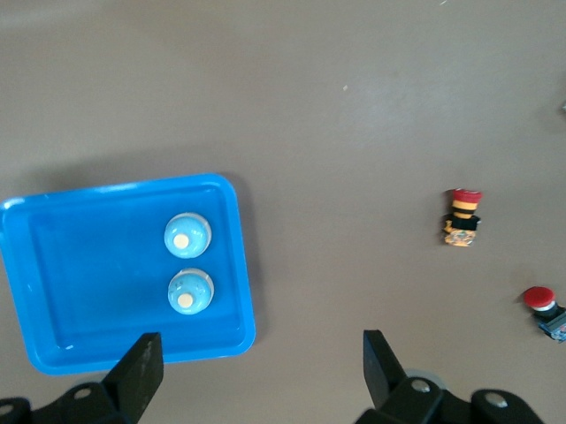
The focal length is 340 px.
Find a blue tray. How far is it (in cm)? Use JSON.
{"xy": [91, 267], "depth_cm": 49.9}
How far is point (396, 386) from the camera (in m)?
0.109
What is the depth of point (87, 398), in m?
0.101
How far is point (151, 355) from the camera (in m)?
0.138
